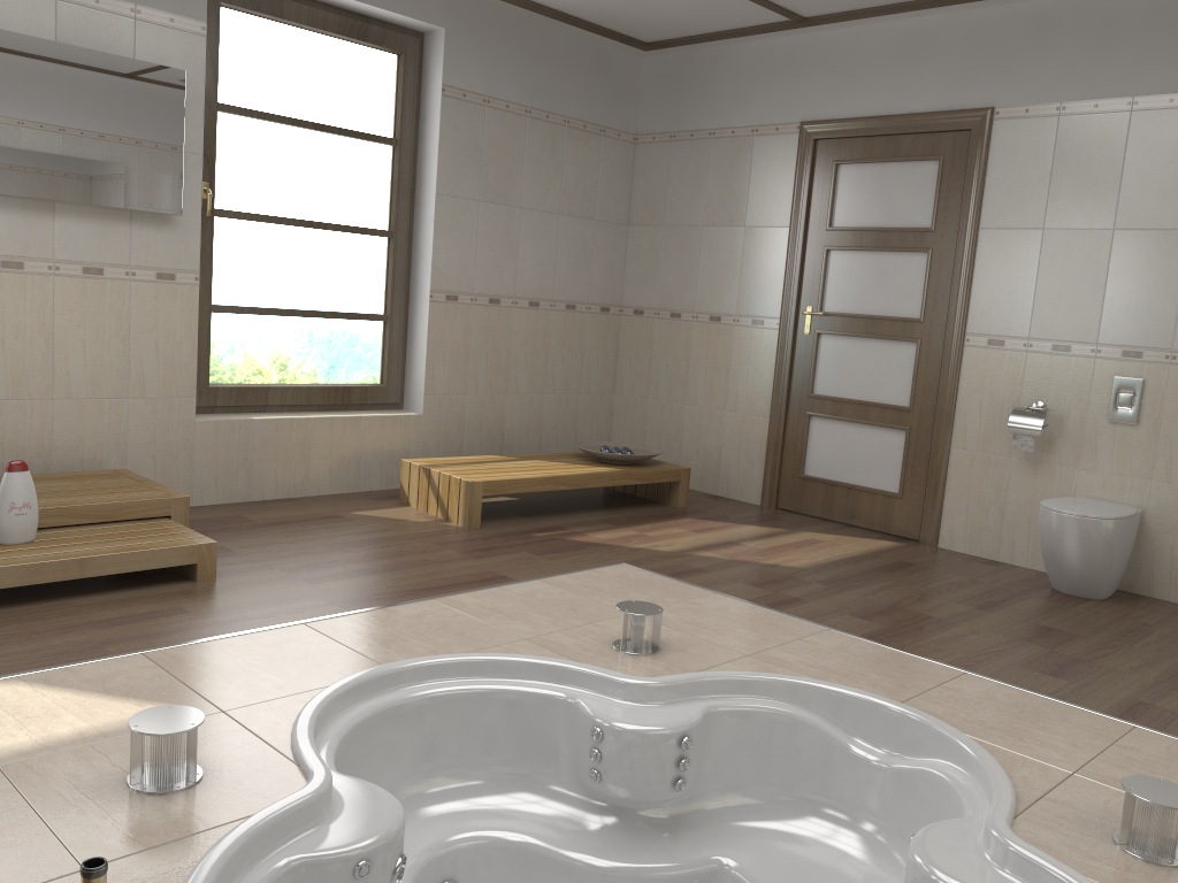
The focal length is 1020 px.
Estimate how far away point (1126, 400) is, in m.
4.455
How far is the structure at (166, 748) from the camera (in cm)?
215.8
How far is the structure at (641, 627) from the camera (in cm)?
322.8
